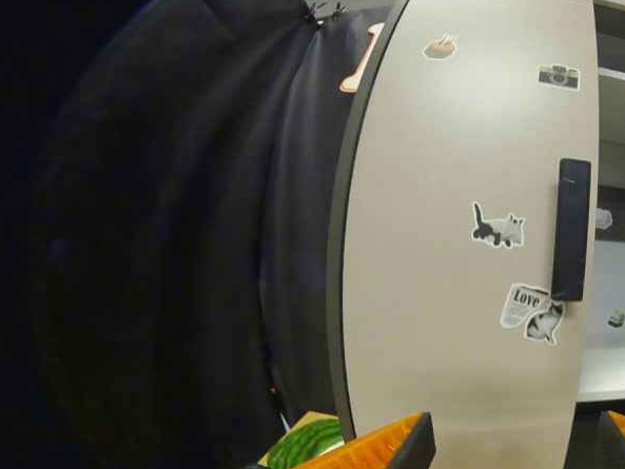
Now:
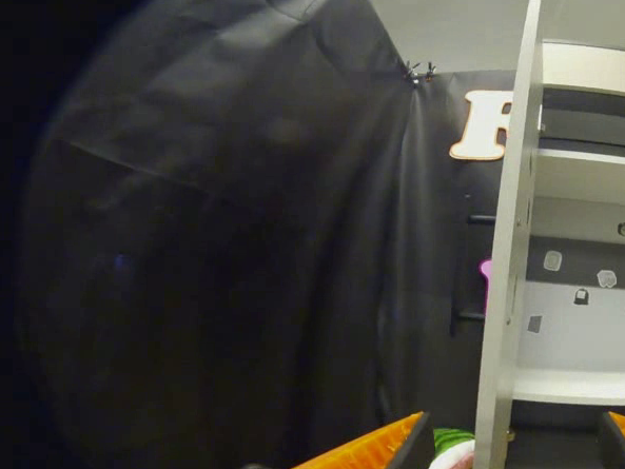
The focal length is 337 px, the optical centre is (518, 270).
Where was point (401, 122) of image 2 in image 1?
[294, 61]
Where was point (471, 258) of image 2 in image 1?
hidden
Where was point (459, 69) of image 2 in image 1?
[368, 5]
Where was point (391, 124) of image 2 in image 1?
[280, 63]
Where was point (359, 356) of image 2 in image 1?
[243, 334]
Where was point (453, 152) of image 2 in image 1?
[344, 85]
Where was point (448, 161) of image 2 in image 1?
[339, 97]
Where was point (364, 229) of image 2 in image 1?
[237, 181]
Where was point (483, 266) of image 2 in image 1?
hidden
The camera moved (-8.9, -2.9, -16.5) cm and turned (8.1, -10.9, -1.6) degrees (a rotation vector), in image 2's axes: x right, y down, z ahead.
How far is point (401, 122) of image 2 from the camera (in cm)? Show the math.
In image 1: (294, 61)
Lens distortion: too large to triangulate
Depth by eye ≈ 95.8 cm
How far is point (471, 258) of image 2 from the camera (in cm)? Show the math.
In image 1: hidden, so can't triangulate
Depth by eye ≈ 94.1 cm
